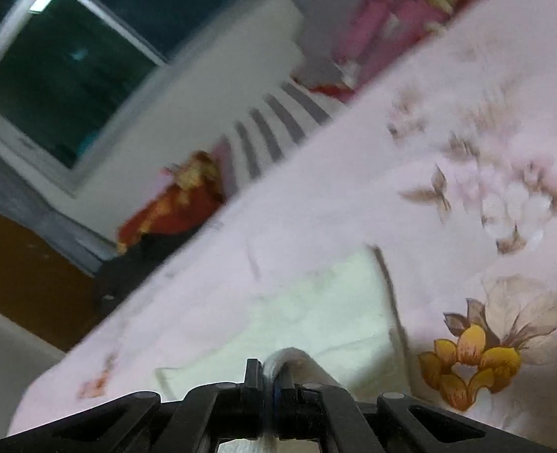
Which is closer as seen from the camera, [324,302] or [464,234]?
[464,234]

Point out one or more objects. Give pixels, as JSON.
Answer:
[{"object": "window", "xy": [68, 50]}]

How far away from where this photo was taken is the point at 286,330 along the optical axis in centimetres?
30.9

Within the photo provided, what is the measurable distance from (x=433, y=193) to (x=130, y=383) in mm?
422

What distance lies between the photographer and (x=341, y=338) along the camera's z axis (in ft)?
0.876

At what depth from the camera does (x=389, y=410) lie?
0.256ft

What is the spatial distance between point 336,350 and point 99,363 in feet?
1.484

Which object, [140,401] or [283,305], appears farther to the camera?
[283,305]

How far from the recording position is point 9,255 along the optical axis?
1.901 metres

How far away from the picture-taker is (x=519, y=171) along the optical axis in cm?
25.0

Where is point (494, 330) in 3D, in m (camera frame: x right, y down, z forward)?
(0.136, 0.060, 0.197)

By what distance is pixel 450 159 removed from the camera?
312 millimetres

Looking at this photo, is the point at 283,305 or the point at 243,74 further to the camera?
the point at 243,74

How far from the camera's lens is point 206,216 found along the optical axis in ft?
3.961

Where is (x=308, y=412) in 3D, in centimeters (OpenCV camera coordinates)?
(0.8, 4.9, 8.9)

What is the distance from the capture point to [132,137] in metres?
1.810

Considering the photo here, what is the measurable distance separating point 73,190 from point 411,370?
6.856 ft

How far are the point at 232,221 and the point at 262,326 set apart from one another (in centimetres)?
20.9
